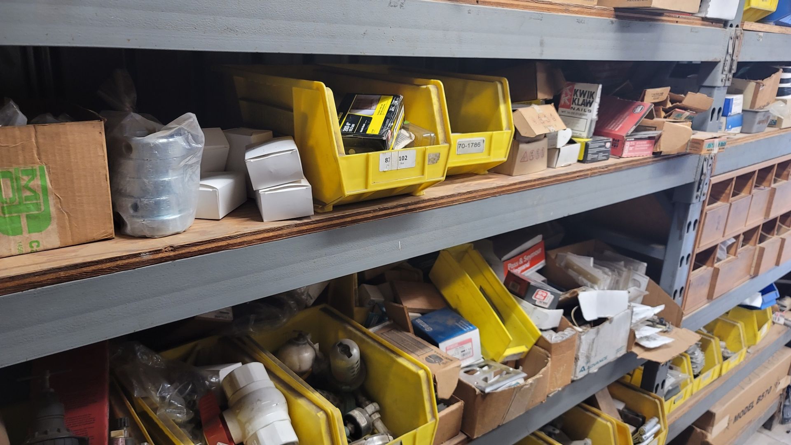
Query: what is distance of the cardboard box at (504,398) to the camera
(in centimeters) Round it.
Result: 119 cm
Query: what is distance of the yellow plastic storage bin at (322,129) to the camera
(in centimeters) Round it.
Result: 91 cm
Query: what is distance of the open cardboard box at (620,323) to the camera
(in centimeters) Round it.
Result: 145 cm
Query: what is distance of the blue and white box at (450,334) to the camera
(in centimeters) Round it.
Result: 129 cm
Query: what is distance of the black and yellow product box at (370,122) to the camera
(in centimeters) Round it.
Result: 95 cm
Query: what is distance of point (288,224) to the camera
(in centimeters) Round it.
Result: 90 cm
